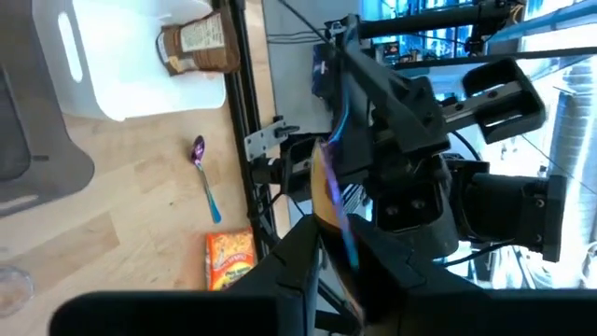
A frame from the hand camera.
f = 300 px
If the frame stays fixed, which way must the picture move to put the iridescent spoon at pixel (200, 143) in the centre, right or left? right
Reading the picture as a north-up map, is the brown packet at pixel (198, 47) further south than the thin food packet at pixel (230, 246)? no
